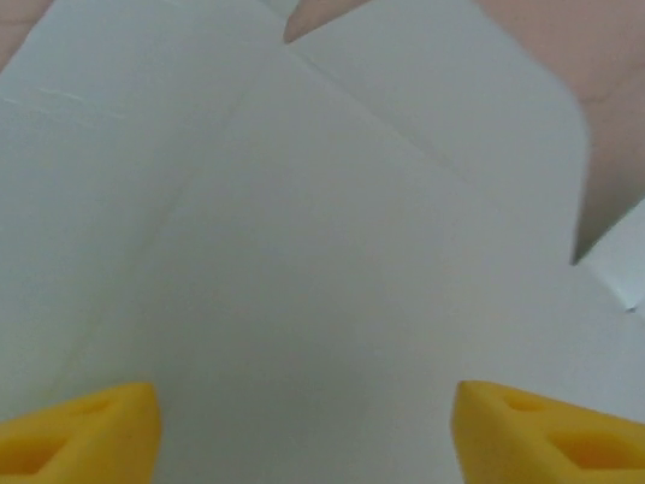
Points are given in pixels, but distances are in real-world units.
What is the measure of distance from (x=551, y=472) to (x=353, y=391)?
0.204 ft

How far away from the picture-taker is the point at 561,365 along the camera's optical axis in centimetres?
14.8

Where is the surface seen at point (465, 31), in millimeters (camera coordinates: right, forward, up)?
(39, 129, 57)

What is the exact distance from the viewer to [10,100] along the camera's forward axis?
86mm

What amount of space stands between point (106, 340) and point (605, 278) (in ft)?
0.485

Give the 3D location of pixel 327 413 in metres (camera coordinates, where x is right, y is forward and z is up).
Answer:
(0.001, 0.117, -0.042)

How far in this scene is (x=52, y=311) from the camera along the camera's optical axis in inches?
3.59

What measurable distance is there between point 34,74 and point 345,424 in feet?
0.342

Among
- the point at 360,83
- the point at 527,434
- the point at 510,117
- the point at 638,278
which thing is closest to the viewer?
the point at 527,434

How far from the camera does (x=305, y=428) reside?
0.376 ft

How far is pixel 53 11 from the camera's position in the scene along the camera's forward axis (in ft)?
0.291

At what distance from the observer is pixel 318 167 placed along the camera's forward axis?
0.113 metres

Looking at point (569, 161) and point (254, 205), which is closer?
point (254, 205)

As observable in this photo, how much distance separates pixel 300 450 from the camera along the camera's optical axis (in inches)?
4.50

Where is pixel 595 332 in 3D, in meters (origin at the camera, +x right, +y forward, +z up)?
(0.086, 0.154, -0.029)

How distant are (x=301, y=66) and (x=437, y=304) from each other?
70 millimetres

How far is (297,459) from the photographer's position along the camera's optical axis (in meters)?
0.114

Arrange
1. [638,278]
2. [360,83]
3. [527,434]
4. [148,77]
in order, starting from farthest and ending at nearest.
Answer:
[638,278], [360,83], [148,77], [527,434]

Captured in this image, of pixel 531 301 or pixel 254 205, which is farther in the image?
pixel 531 301

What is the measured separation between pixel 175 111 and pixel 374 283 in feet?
0.206

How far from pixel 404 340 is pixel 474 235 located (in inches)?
1.38

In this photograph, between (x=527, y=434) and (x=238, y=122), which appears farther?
(x=238, y=122)

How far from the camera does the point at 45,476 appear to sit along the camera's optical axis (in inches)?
2.30
